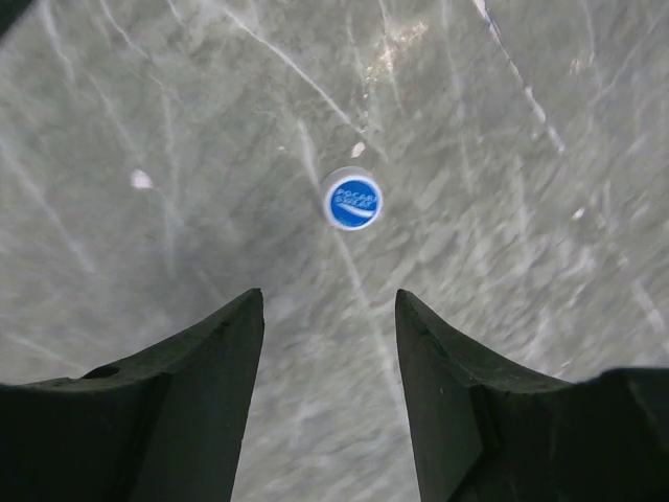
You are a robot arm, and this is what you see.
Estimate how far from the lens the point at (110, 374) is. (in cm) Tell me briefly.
The point at (110, 374) sits 7.4 centimetres from the camera.
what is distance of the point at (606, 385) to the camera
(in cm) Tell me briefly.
From the lens, the point at (606, 385) is about 3.4 centimetres away.
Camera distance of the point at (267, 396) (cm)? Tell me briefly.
The estimated depth of the point at (267, 396) from the camera is 26.8 centimetres.
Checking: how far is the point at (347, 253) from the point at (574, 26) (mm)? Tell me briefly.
The straight-line distance between the point at (347, 253) and the point at (574, 26) is 160 millimetres.
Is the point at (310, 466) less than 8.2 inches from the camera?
No.
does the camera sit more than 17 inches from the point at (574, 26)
No.
